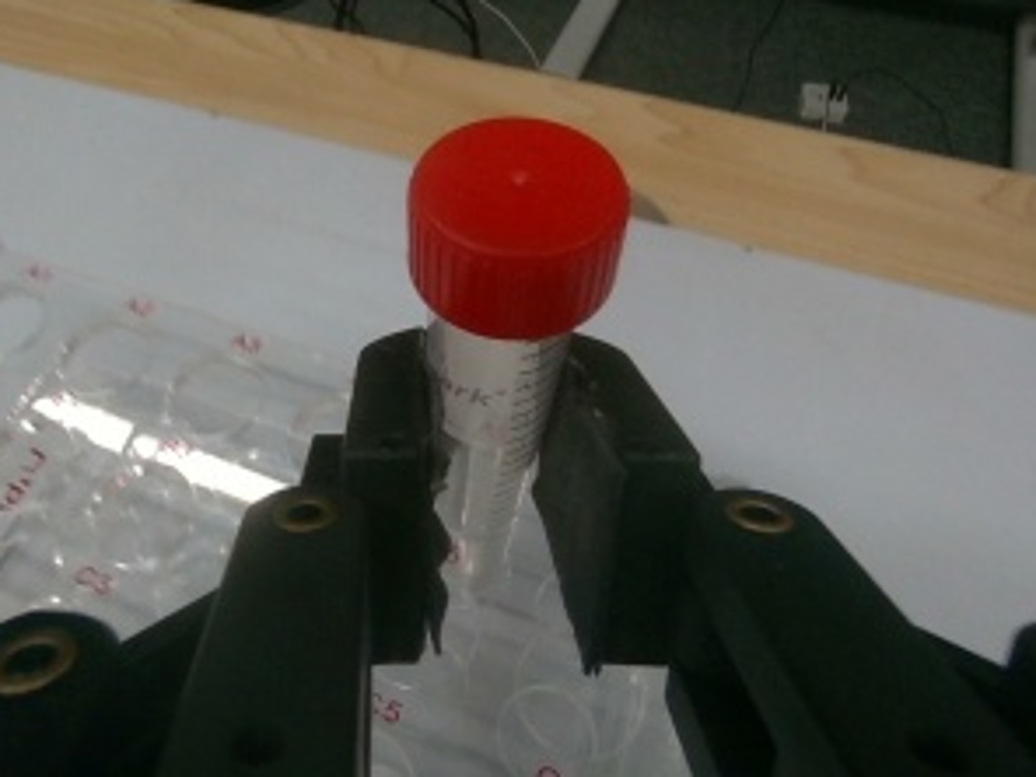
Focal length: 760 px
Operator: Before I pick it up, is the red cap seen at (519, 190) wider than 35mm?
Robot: No.
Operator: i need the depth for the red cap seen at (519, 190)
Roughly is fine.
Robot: 6cm.
